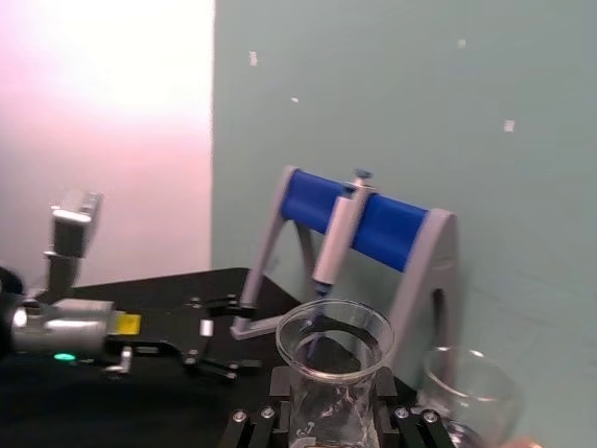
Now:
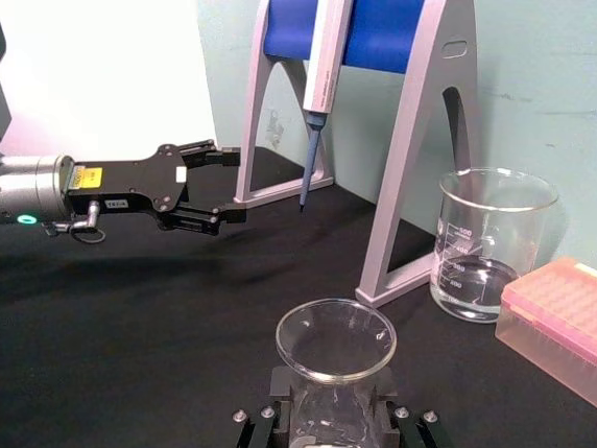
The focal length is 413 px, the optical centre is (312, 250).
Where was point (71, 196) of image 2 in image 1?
[110, 341]
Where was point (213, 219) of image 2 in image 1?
[231, 375]
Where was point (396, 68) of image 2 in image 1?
[395, 266]
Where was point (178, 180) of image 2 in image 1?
[203, 333]
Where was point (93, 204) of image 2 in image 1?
[127, 349]
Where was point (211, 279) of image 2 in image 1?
[210, 416]
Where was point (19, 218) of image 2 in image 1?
[57, 355]
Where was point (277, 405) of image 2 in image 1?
on the gripper
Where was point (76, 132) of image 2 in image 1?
hidden
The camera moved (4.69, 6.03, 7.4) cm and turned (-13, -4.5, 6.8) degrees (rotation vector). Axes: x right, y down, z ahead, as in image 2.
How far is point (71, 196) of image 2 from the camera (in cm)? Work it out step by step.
Same point in image 1: (110, 341)
Lens distortion: small
With the camera's turn undone = (110, 341) rotated by (13, 4.5, -6.8) degrees = (160, 264)
Shift in x = 160 - 71 = 89 px
Pixels from centre = 160 - 312 = -152 px
Depth = (focal length * move right - pixels from centre * move ahead) / shift = (413 * 4.69 - (-152) * 7.4) / 89 = (1936.97 - (-1124.8)) / 89 = 3061.77 / 89 = 34.4 cm
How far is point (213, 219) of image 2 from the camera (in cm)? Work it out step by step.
Same point in image 1: (231, 375)
Lens distortion: small
With the camera's turn undone = (231, 375) rotated by (13, 4.5, -6.8) degrees = (276, 283)
Shift in y = 283 - 219 = 64 px
Pixels from centre = 283 - 250 = 33 px
Depth = (focal length * move down - pixels from centre * move ahead) / shift = (413 * 6.03 - 33 * 7.4) / 64 = (2490.39 - 244.2) / 64 = 2246.19 / 64 = 35.1 cm
